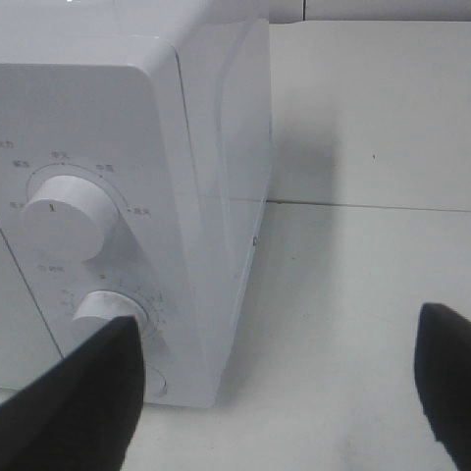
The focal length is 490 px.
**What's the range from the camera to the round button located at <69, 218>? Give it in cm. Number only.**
21.5

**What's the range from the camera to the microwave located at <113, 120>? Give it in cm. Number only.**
19.9

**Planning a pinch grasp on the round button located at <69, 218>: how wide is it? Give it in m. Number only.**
0.035

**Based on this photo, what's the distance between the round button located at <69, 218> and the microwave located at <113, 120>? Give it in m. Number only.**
0.049

